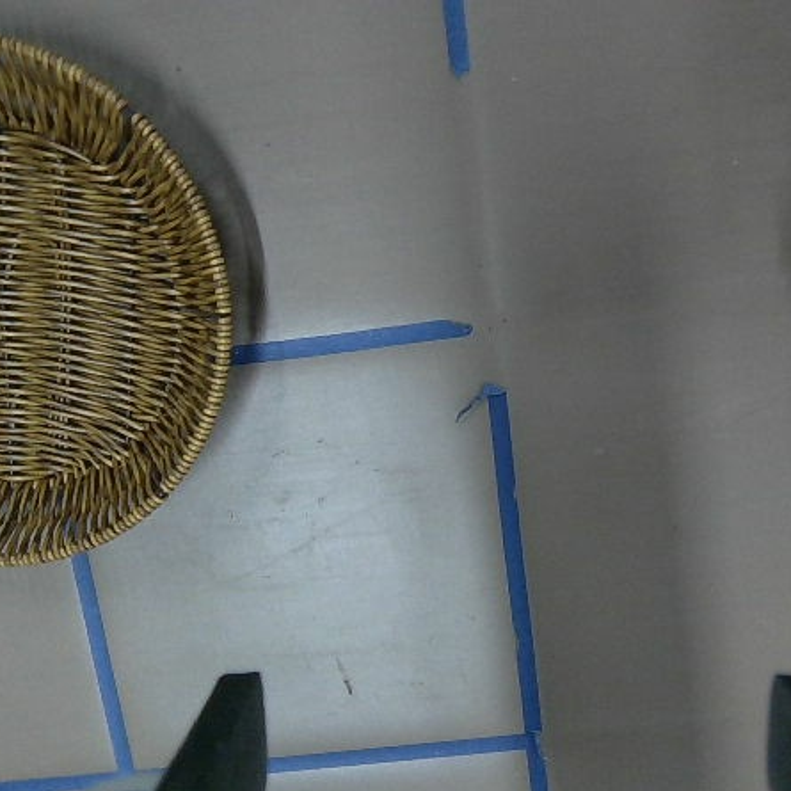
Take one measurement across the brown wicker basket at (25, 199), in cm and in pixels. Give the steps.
Real size ≈ 24.0 cm
Opposite edges: (44, 52), (44, 560)
Size in pixels = 560 - 52 = 508 px
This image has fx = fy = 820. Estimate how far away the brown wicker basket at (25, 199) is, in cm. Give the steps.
Depth = focal length * real size / size in pixels = 820 * 24.0 / 508 = 38.7 cm
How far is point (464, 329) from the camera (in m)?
0.422
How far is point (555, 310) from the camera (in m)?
0.418
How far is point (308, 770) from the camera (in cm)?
47.5
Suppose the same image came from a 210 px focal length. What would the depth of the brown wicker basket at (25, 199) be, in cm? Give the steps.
Depth = focal length * real size / size in pixels = 210 * 24.0 / 508 = 9.9 cm
